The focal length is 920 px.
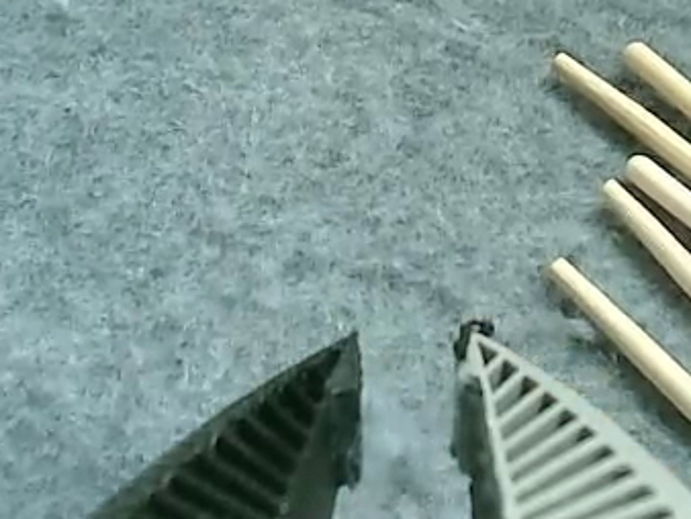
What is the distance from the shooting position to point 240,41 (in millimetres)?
200

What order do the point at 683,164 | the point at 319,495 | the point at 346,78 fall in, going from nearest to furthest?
the point at 319,495
the point at 683,164
the point at 346,78

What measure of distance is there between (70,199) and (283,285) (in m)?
0.048

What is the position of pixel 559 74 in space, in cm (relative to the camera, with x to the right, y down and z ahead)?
(4.4, -3.8, 18.6)

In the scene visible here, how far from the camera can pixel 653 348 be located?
0.158 metres

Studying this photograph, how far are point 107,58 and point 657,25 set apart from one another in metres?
0.118

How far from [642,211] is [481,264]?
3.2cm

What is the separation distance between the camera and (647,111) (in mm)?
180

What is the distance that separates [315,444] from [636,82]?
0.365 feet

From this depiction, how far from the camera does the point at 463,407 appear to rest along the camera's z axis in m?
0.128

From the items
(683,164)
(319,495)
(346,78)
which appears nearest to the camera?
(319,495)

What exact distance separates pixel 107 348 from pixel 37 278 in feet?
0.069

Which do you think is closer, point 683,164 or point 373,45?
point 683,164

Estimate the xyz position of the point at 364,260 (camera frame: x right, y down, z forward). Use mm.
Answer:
(4, 0, 177)

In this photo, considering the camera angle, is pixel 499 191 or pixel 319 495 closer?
pixel 319 495

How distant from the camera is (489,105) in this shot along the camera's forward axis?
18.6 centimetres

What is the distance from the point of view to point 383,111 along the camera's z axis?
0.189 meters

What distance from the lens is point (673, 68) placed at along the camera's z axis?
0.605 ft

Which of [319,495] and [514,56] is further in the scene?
[514,56]

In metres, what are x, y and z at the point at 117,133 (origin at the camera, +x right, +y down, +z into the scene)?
(-0.047, -0.026, 0.195)

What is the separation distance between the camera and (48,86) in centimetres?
20.2

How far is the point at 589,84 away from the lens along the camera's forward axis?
181 millimetres

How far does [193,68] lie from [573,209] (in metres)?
0.086
